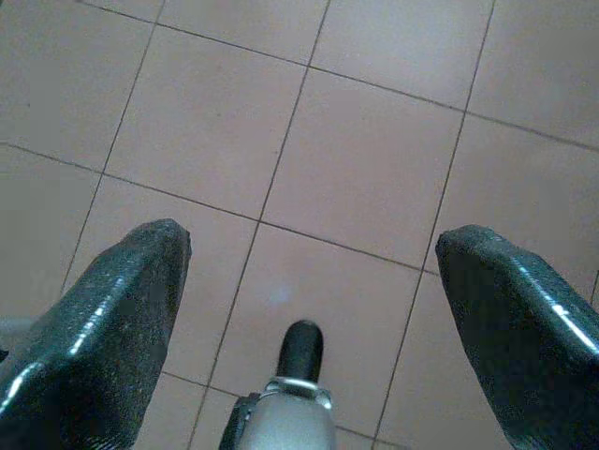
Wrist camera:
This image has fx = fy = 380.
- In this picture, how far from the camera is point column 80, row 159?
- About 69.8 cm
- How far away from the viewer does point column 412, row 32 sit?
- About 71.8 cm
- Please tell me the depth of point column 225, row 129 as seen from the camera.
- About 70.3 cm
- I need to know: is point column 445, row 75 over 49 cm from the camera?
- Yes
